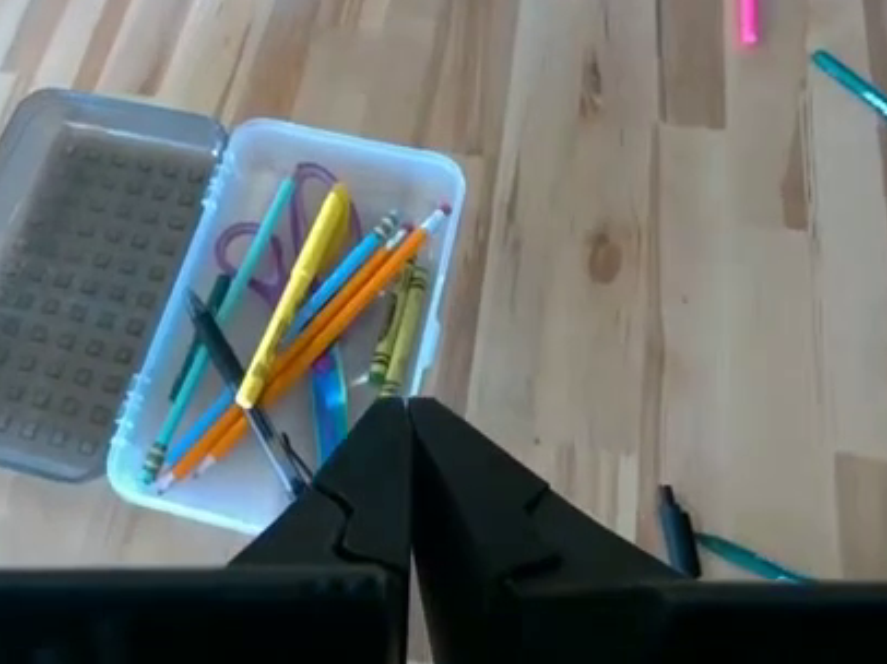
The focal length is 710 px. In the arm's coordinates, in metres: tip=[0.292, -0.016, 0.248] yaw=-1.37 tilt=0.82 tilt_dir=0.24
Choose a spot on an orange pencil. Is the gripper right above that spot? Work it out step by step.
Orange pencil: pixel (219, 442)
Going straight down, the gripper lands at: (400, 596)
Error right in the picture ≈ -0.089 m
Error up in the picture ≈ 0.071 m
Picture right, in the arm's axes = (cos(yaw), sin(yaw)) = (cos(-1.37), sin(-1.37)) = (0.199, -0.980)
Picture up, in the arm's axes = (-sin(yaw), cos(yaw)) = (0.980, 0.199)
Move = error right * picture right + error up * picture up = -0.089 * (0.199, -0.980) + 0.071 * (0.980, 0.199) = (0.052, 0.101) m
Goal = tip + move = (0.292, -0.016) + (0.052, 0.101) = (0.344, 0.085) m
Length of the move = sqrt(0.052^2 + 0.101^2) = 0.114 m
Lined up (within 0.02 m)? 0.114 >= 0.02, so no
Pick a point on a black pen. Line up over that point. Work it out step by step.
Black pen: pixel (204, 319)
Going straight down, the gripper lands at: (400, 596)
Error right in the picture ≈ -0.098 m
Error up in the picture ≈ 0.130 m
Picture right, in the arm's axes = (cos(yaw), sin(yaw)) = (cos(-1.37), sin(-1.37)) = (0.199, -0.980)
Picture up, in the arm's axes = (-sin(yaw), cos(yaw)) = (0.980, 0.199)
Move = error right * picture right + error up * picture up = -0.098 * (0.199, -0.980) + 0.130 * (0.980, 0.199) = (0.108, 0.122) m
Goal = tip + move = (0.292, -0.016) + (0.108, 0.122) = (0.400, 0.106) m
Length of the move = sqrt(0.108^2 + 0.122^2) = 0.163 m
Lined up before the move (within 0.02 m)? 0.163 >= 0.02, so no
